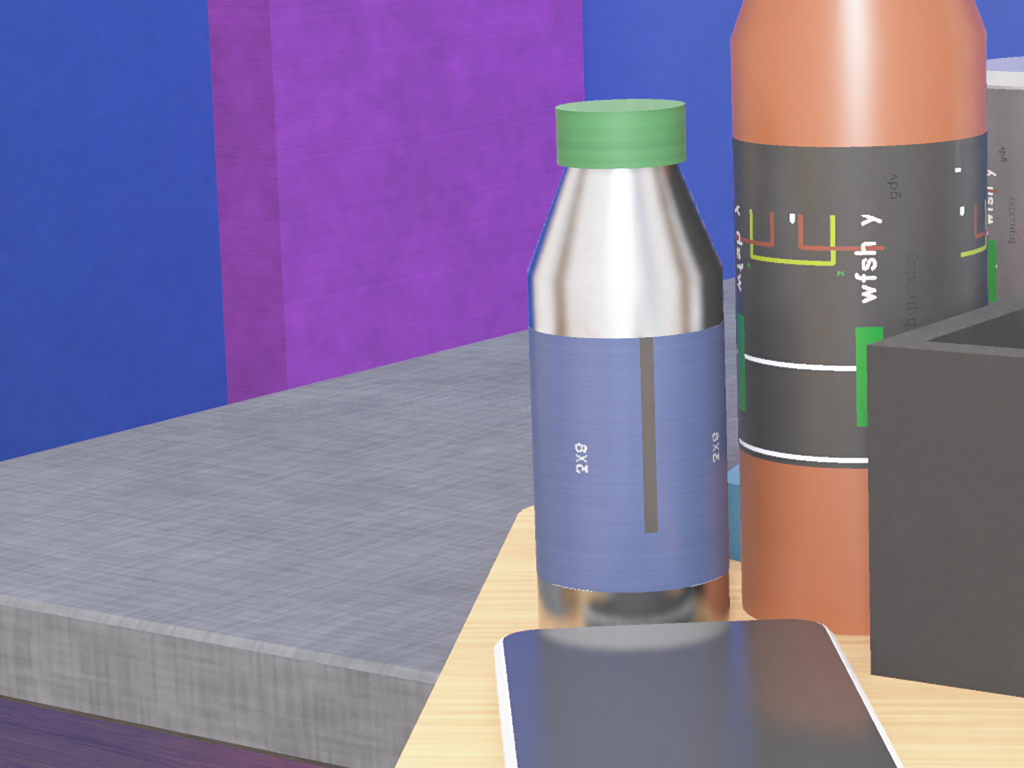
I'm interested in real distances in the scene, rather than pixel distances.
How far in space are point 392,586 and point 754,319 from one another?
12.8cm

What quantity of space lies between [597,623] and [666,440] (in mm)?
46

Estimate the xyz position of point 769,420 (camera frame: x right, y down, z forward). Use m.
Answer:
(0.061, 0.009, 0.725)

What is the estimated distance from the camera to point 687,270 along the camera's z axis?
70.1 centimetres

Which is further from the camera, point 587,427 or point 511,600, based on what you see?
point 511,600

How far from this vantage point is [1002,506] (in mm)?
663

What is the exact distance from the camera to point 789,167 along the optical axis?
0.709 m

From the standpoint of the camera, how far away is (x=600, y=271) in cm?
69.8

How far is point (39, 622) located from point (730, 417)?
0.941 ft

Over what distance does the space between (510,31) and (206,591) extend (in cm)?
251.2

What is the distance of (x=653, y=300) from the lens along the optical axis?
2.289 feet

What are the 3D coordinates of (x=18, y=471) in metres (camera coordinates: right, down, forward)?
(-0.152, 0.027, 0.947)

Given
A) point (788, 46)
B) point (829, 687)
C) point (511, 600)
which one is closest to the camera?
point (829, 687)

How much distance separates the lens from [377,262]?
3122 mm

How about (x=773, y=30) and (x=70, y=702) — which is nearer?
(x=773, y=30)

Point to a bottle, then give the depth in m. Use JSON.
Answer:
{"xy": [627, 379], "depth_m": 0.700}

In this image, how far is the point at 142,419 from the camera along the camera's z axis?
149.24 inches

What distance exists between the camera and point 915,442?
2.209 ft
